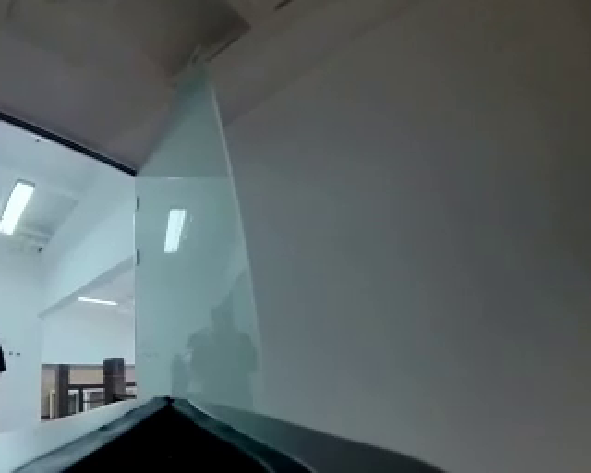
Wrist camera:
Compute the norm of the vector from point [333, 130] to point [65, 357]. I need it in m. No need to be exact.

roughly 4.6 metres

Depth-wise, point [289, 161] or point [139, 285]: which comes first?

Looks like point [139, 285].

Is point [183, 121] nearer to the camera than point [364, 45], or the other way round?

It looks like point [183, 121] is nearer.

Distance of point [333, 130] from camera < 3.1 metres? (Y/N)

Y

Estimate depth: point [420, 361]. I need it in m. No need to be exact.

Maybe 0.9 metres.

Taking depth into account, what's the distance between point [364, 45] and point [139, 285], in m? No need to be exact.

approx 1.6 metres

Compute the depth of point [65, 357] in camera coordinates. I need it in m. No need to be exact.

I'd estimate 3.0 metres.

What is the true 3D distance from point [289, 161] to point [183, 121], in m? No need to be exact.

Somewhere around 0.5 metres.

